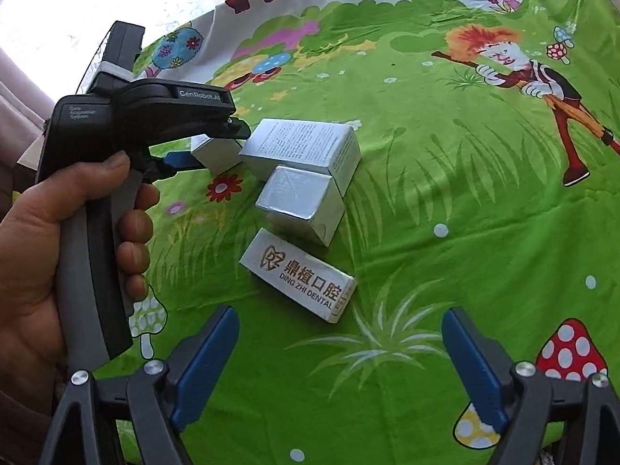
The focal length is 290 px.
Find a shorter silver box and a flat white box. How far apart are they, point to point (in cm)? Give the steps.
Shorter silver box: pixel (301, 203), depth ≈ 17.4 cm
Flat white box: pixel (299, 276), depth ≈ 18.0 cm
Offset in the image plane ≈ 4.5 cm
Depth offset = 18.0 - 17.4 = 0.6 cm
Total distance = √(offset in the image plane² + depth offset²) = √(4.5² + 0.6²) = 4.5 cm
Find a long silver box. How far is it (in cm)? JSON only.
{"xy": [303, 153], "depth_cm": 19.5}
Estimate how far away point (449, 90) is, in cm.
24.3
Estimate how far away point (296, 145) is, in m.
0.200
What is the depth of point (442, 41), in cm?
28.7
